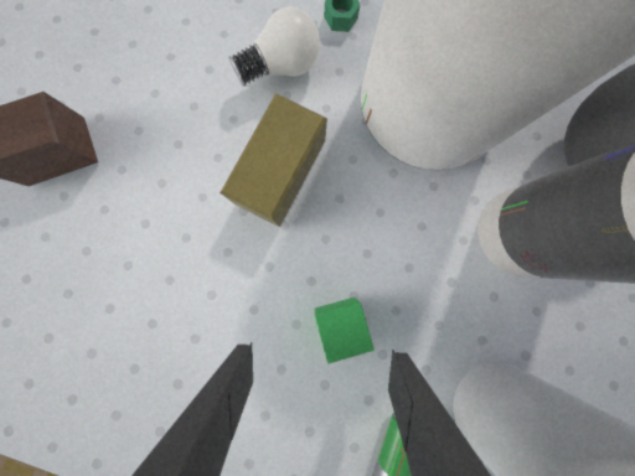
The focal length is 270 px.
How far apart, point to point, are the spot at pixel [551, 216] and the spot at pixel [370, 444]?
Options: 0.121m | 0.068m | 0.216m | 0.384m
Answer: 0.121m
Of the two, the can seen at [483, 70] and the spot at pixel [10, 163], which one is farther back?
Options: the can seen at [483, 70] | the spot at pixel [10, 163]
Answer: the spot at pixel [10, 163]
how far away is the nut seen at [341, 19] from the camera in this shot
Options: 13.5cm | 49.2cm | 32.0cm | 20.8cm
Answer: 13.5cm
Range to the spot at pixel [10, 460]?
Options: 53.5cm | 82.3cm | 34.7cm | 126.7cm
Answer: 82.3cm
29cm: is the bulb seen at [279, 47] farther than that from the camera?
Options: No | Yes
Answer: No
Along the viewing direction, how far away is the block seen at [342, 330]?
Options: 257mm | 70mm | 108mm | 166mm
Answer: 108mm
